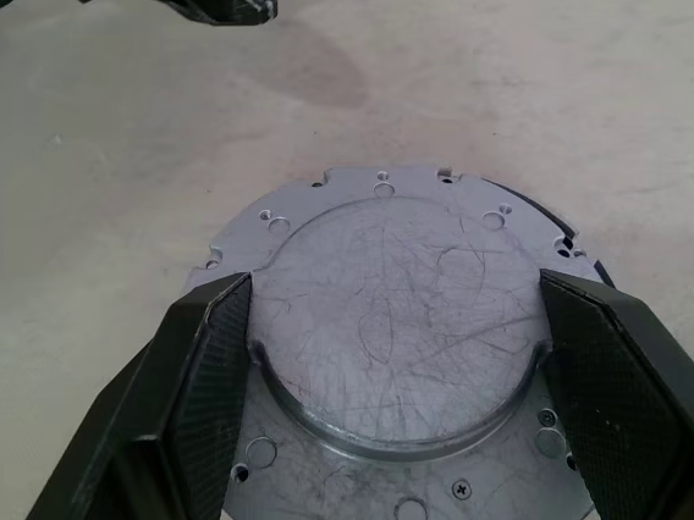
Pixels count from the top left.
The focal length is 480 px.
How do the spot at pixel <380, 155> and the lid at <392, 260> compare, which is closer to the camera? lid at <392, 260>
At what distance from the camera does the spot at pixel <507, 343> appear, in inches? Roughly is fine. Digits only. 4
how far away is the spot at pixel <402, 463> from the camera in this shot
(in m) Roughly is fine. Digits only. 0.08
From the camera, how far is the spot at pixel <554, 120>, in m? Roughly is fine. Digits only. 0.17
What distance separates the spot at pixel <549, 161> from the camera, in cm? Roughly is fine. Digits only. 16
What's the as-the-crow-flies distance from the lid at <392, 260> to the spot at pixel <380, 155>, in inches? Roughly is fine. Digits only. 3
